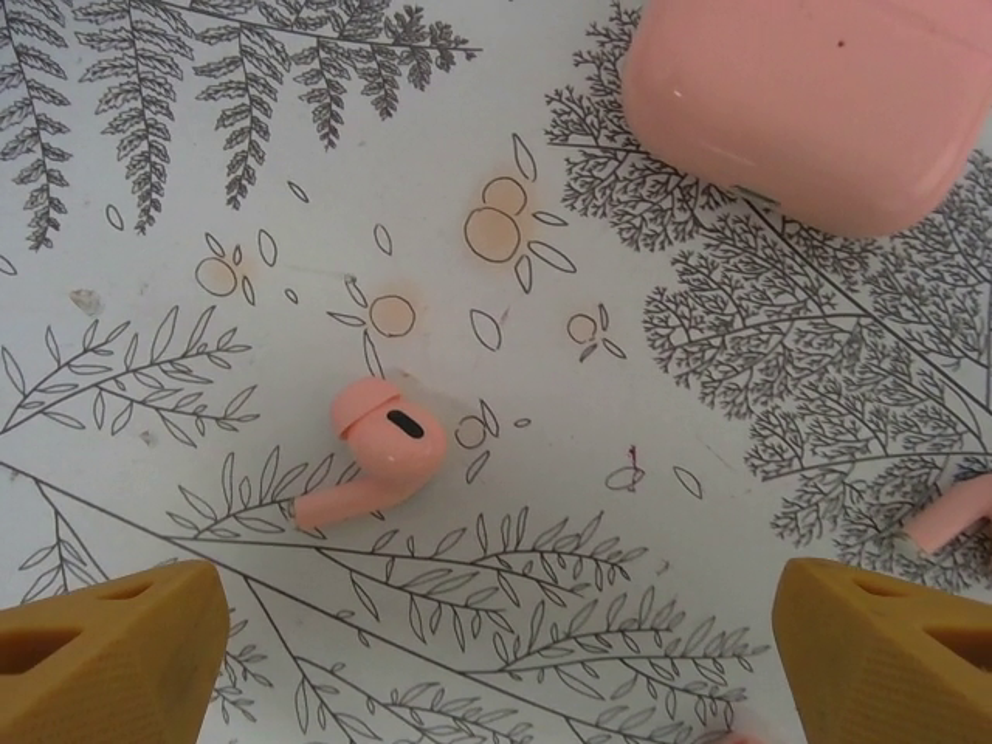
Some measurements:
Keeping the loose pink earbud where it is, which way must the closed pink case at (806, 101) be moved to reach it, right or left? left
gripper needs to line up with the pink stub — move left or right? right
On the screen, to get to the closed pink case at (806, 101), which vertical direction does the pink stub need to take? up
